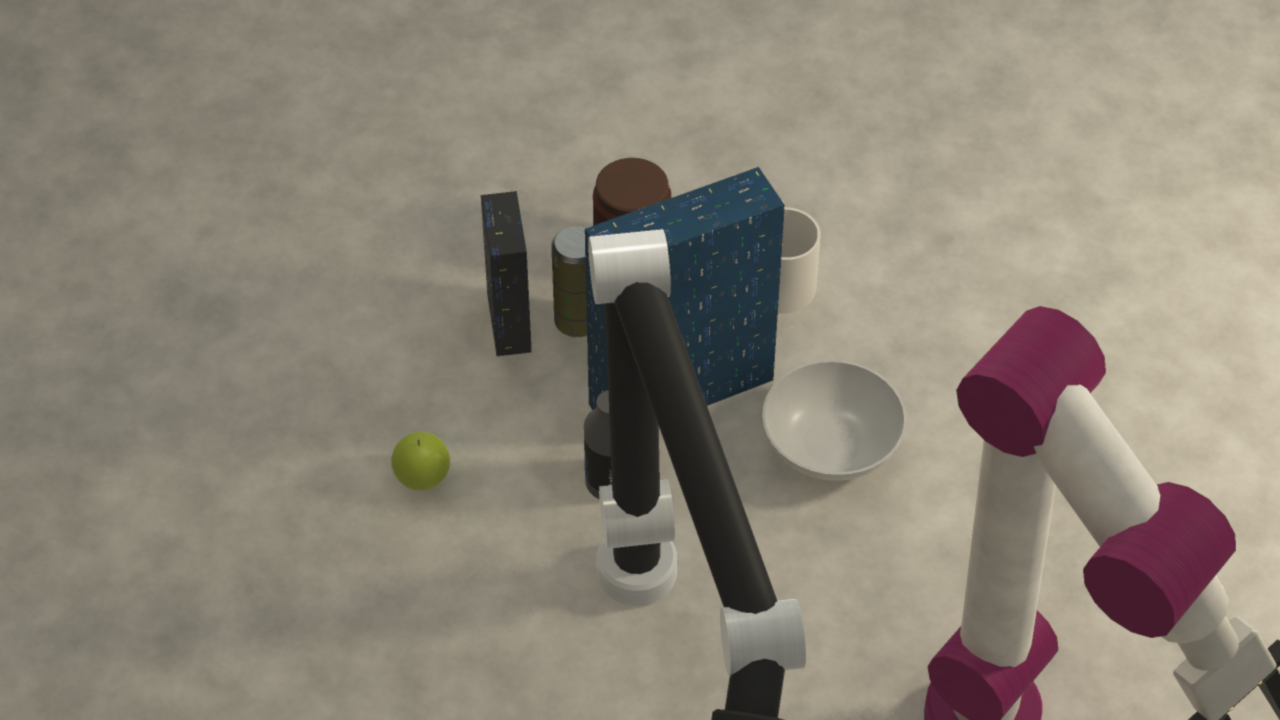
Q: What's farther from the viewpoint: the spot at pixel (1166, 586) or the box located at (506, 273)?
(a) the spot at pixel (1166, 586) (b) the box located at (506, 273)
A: b
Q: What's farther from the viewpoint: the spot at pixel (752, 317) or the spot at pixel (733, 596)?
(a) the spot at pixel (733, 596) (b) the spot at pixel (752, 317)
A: b
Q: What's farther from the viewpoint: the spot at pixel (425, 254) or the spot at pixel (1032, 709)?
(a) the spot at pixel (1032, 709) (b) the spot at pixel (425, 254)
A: b
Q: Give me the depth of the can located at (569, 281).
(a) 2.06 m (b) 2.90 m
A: b
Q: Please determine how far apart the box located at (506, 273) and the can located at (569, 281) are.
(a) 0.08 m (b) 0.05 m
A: a
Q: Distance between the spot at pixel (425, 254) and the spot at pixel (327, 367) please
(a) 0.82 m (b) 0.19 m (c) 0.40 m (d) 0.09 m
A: b
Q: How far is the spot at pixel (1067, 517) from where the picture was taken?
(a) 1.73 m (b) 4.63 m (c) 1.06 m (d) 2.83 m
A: d
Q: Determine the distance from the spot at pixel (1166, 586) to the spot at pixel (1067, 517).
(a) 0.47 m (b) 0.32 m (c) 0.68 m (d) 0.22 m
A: c
